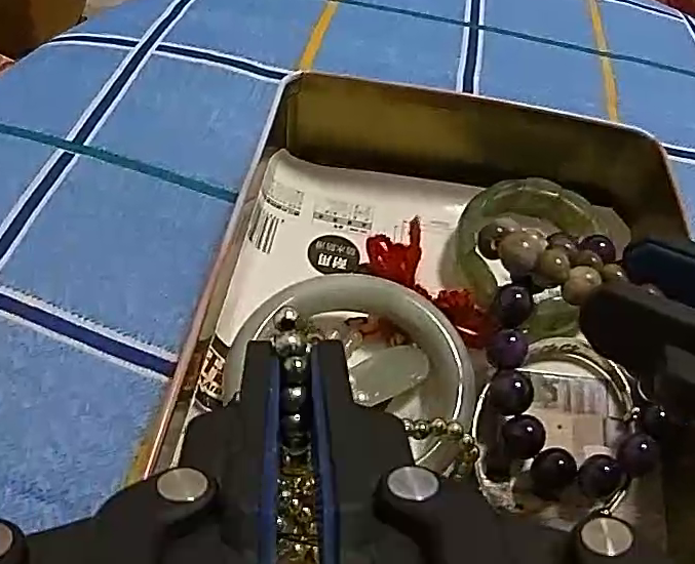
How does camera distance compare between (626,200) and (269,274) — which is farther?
(626,200)

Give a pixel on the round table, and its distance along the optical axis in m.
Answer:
[76, 230], 0.210 m

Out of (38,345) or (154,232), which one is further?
(154,232)

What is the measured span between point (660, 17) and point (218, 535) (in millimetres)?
417

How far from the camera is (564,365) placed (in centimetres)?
20.6

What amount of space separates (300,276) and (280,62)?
0.124 m

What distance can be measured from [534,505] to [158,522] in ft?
0.441

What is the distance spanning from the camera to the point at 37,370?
174 mm

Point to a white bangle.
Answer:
[365,300]

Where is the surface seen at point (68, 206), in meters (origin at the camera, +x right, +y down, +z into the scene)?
(-0.102, -0.026, 0.215)

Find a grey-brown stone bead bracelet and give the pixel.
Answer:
(548, 255)

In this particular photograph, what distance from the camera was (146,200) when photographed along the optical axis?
0.733 ft

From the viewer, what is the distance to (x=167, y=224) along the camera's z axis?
8.61 inches

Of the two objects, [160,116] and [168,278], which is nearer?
[168,278]

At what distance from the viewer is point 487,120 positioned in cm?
22.9

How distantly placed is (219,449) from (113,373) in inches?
4.06

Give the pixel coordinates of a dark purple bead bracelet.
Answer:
[538,414]

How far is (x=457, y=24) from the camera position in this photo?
324 mm

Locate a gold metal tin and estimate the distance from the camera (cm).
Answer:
[446, 117], 23.0 cm

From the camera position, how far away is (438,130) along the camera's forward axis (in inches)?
9.22

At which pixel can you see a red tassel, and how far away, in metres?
(399, 255), 0.215 metres

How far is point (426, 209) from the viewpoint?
0.796 feet

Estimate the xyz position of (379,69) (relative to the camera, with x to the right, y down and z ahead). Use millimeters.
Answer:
(16, -101, 291)
